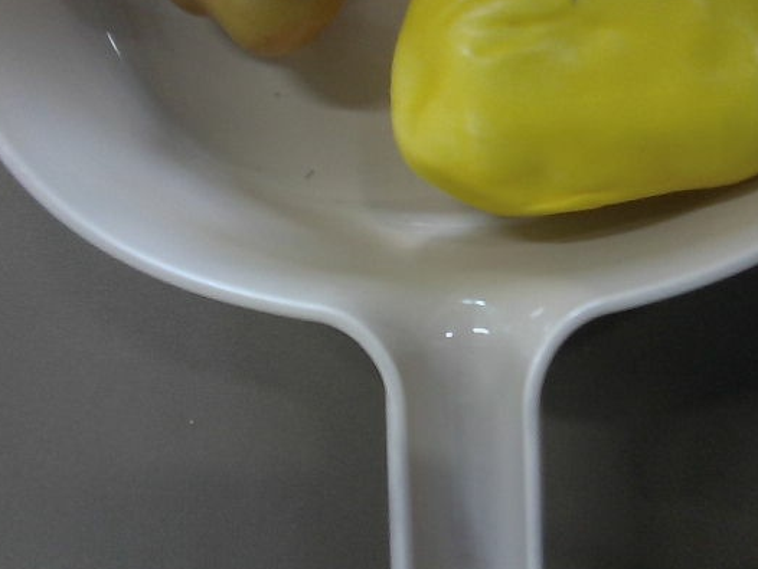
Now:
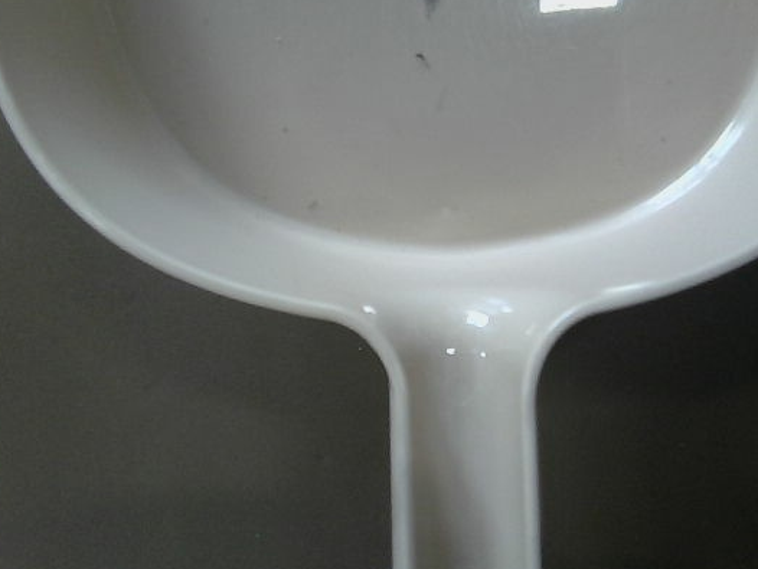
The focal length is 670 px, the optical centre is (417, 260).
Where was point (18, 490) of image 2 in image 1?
out of view
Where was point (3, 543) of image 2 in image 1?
out of view
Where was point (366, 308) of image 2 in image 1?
moved
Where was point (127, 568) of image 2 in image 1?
out of view
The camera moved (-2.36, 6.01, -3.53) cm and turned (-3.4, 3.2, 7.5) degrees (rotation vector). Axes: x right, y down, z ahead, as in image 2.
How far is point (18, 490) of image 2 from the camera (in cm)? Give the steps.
Same point in image 1: out of view, so can't triangulate
Depth ≈ 25.2 cm
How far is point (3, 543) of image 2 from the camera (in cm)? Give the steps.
Same point in image 1: out of view, so can't triangulate
Depth ≈ 25.5 cm
